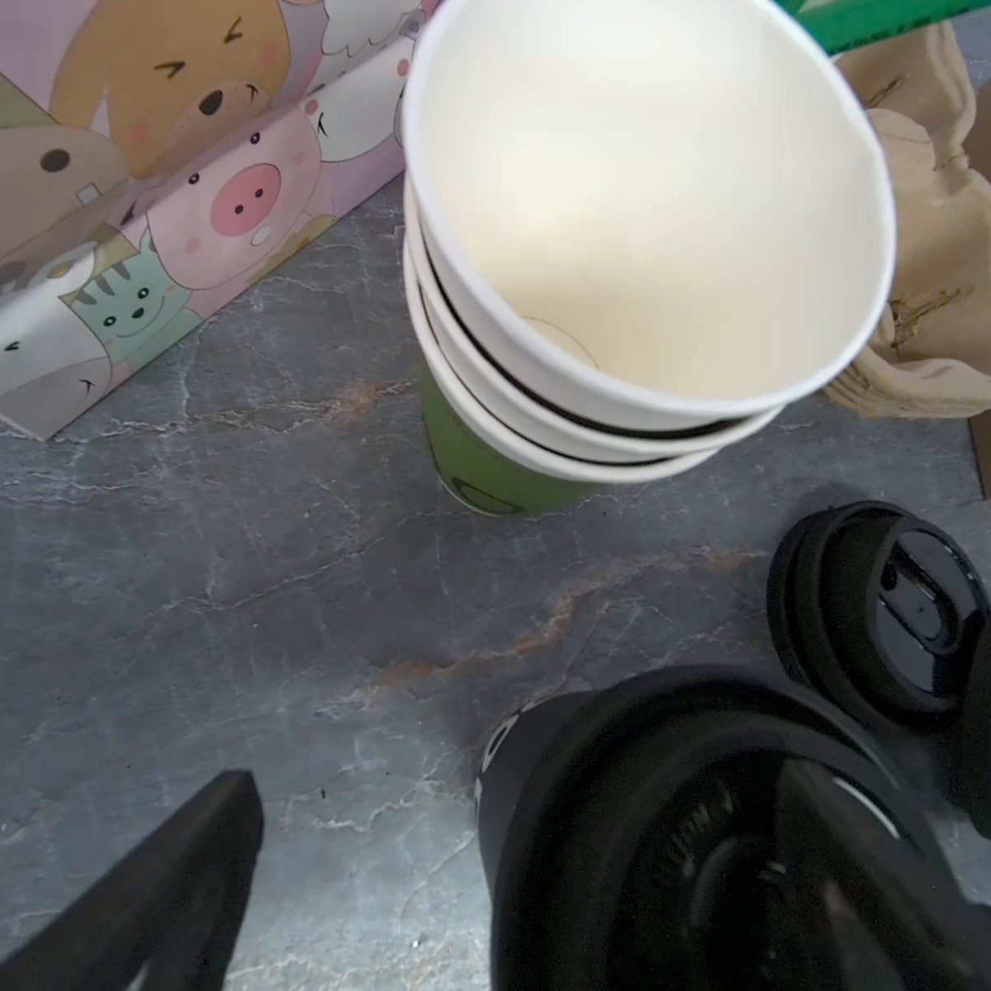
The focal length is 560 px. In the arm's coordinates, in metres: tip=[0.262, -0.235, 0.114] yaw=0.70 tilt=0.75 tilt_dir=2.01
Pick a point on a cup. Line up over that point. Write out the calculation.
Cup: pixel (689, 824)
Going straight down, the gripper lands at: (430, 716)
Offset right in the picture ≈ 0.026 m
Offset up in the picture ≈ -0.001 m
Picture right, in the arm's axes = (cos(yaw), sin(yaw)) = (cos(0.70), sin(0.70)) = (0.765, 0.644)
Picture up, in the arm's axes = (-sin(yaw), cos(yaw)) = (-0.644, 0.765)
Move = offset right * picture right + offset up * picture up = 0.026 * (0.765, 0.644) + (-0.001) * (-0.644, 0.765) = (0.021, 0.016) m
New position = tip + move = (0.262, -0.235) + (0.021, 0.016) = (0.283, -0.219) m
Length of the move = sqrt(0.021^2 + 0.016^2) = 0.026 m
Already lined up (within 0.02 m)? 0.026 >= 0.02, so no
